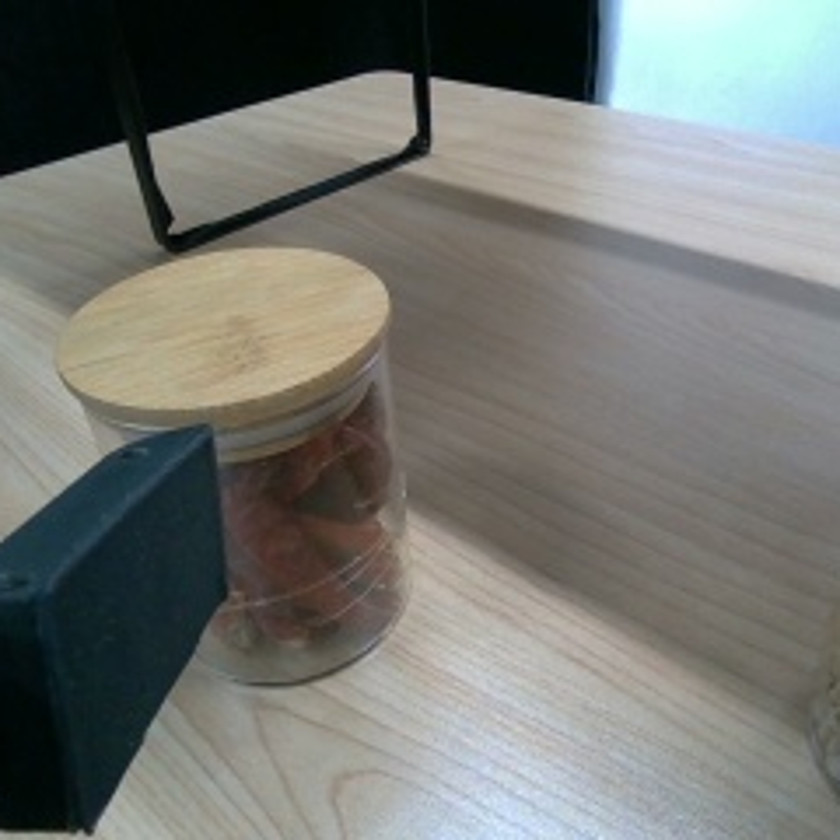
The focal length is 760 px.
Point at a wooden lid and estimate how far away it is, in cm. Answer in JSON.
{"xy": [236, 334], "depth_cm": 15.2}
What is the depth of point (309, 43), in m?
1.48
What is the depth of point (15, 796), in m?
0.06
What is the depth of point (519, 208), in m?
0.43
